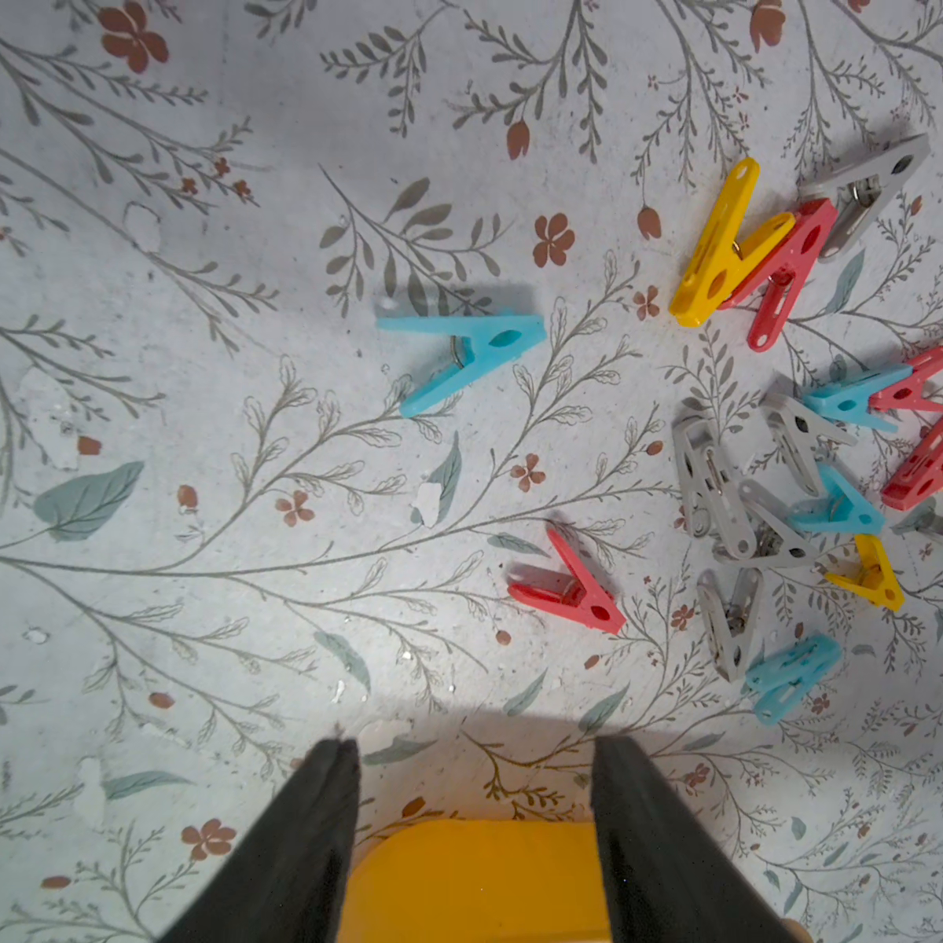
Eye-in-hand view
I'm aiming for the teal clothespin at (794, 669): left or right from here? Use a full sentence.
Measured against the claw, the teal clothespin at (794, 669) lies right.
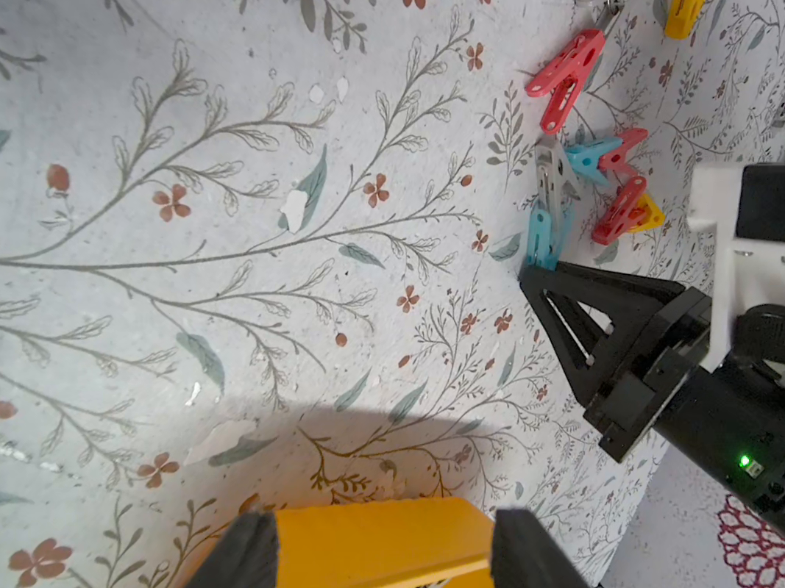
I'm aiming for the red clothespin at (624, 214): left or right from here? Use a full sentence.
Measured against the claw, the red clothespin at (624, 214) lies right.
